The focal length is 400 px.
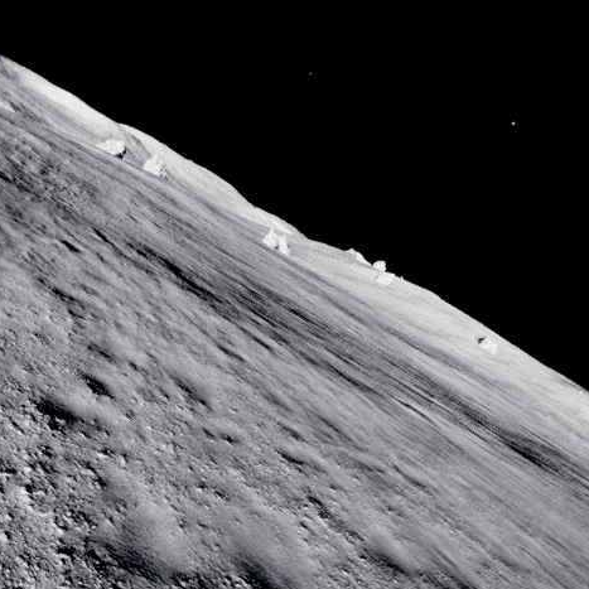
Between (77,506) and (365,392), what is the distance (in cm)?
1231

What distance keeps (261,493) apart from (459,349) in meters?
67.1

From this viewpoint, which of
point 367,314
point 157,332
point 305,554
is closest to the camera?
point 305,554

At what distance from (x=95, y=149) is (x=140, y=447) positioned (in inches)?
2641

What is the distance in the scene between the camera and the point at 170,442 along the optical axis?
19.5 feet

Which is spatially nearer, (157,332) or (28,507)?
(28,507)

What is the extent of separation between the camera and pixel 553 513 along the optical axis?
14081 millimetres

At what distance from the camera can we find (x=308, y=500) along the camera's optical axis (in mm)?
6561

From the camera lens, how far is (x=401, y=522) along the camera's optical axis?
24.9 ft

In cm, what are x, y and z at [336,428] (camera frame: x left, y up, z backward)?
(-104, -335, -1021)

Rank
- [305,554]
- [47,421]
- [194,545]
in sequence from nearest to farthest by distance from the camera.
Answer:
[194,545]
[47,421]
[305,554]

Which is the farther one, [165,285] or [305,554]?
[165,285]

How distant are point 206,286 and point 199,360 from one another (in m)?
8.19

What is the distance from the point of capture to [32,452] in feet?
14.4

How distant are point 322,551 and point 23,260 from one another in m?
8.50

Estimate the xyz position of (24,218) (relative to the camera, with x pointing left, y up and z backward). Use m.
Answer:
(8.06, 2.25, -11.85)

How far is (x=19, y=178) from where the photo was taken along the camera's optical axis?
1643cm

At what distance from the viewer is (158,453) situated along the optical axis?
555cm

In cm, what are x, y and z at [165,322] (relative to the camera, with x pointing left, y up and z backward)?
(335, -73, -1046)

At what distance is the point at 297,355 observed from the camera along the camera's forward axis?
14.9 m

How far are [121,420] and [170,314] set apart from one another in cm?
572

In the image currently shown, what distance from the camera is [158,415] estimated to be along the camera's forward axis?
6.38 m

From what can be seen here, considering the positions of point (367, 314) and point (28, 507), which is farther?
point (367, 314)
